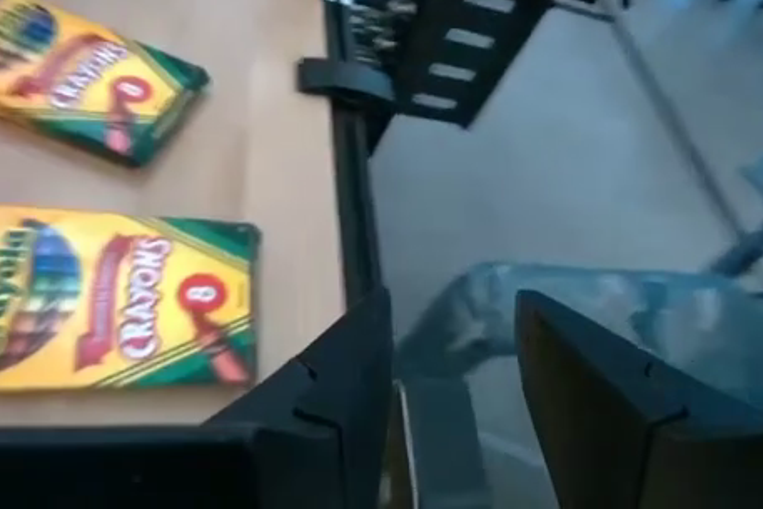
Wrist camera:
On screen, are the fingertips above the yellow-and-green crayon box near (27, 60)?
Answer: no
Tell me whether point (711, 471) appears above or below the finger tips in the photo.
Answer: below
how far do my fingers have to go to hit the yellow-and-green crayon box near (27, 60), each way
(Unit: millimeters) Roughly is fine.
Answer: 179 left, 38 up and 152 forward
